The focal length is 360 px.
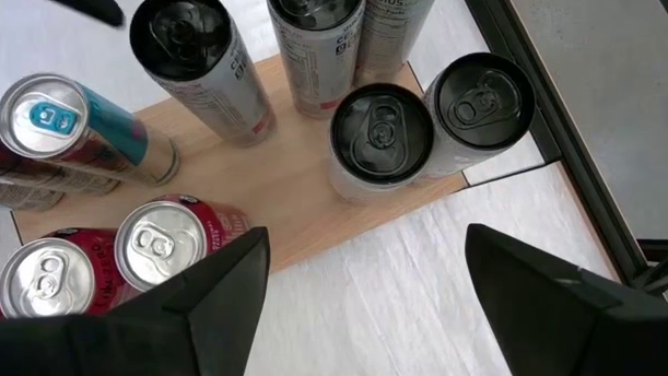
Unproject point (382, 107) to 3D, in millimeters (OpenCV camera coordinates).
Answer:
(25, -42, 183)

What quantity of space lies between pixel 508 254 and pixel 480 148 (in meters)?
0.107

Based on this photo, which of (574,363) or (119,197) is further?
(119,197)

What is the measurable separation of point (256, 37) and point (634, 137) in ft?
4.629

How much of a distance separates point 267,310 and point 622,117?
144.2 centimetres

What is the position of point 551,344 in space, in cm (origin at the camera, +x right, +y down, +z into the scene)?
(4.4, 3.2, 7.1)

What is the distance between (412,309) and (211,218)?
0.237m

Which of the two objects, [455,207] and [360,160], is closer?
[360,160]

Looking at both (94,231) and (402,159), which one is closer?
(402,159)

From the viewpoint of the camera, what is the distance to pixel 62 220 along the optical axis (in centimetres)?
32.6

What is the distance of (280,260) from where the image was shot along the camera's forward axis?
1.053 feet

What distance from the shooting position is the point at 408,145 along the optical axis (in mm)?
180

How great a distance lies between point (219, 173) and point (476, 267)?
0.278m

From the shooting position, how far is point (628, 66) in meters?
1.256

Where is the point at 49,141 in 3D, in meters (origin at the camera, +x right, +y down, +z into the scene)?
(-0.164, -0.027, 0.203)

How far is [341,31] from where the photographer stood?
0.203 m

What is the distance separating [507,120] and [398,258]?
0.219 metres

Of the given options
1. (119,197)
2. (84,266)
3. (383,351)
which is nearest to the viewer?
(84,266)

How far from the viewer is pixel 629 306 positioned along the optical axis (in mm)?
61

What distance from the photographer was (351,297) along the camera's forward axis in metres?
0.364

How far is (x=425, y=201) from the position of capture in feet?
1.078

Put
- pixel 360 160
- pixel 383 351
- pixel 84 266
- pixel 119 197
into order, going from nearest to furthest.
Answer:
1. pixel 360 160
2. pixel 84 266
3. pixel 119 197
4. pixel 383 351

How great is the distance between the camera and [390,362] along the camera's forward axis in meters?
0.355
